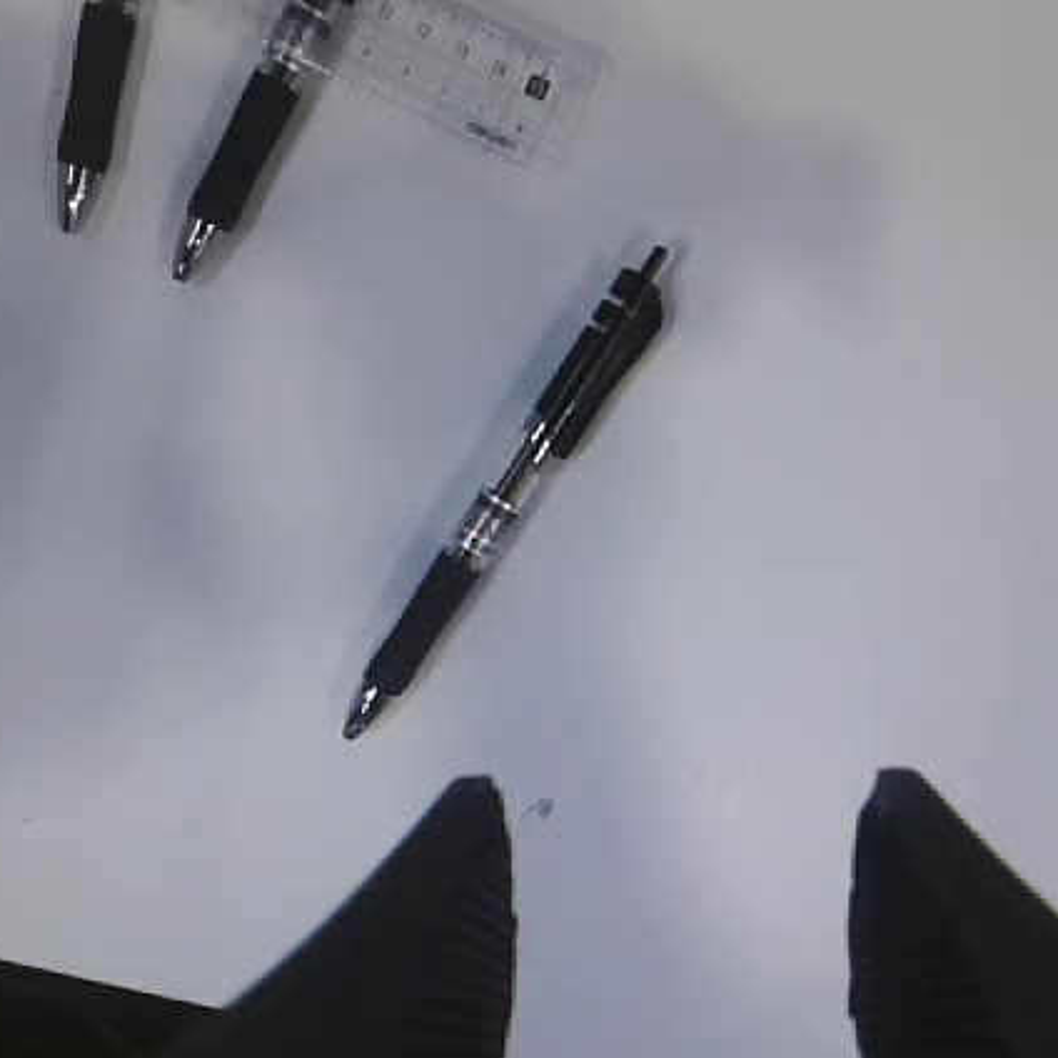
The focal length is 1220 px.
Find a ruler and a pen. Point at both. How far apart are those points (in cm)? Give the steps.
Ruler: at (495, 76), depth: about 29.9 cm
Pen: at (627, 318), depth: about 30.2 cm
Difference in the image plane: about 6.6 cm
Depth difference = 30.2 - 29.9 = 0.3 cm
Total distance = sqrt(difference in the image plane^2 + depth difference^2) = sqrt(6.6^2 + 0.3^2) = 6.6 cm
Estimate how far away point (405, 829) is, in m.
0.324
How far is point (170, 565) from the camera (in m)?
0.316
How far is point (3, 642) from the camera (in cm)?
31.8
